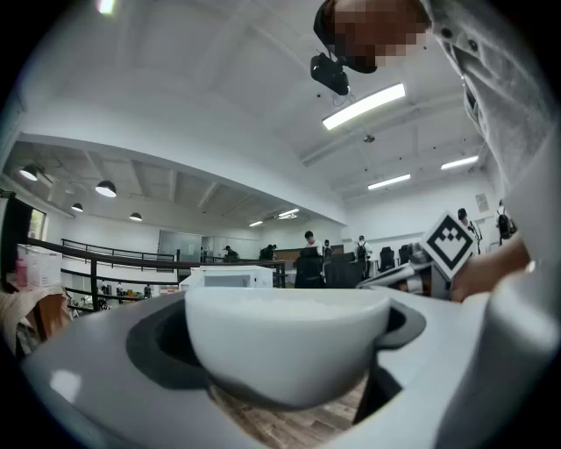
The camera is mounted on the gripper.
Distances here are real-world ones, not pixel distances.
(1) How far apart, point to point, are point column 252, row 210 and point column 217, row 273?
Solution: 5.56 m
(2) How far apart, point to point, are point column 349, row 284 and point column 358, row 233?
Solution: 3.88 m
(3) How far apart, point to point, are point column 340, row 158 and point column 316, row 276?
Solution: 3.11 m
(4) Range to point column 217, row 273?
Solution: 0.69 m
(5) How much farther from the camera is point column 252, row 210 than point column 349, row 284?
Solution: 4.57 m
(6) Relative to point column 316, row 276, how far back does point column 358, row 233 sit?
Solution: 2.95 m
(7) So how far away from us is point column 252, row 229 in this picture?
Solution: 6.53 m
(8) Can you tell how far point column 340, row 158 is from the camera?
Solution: 3.21 m
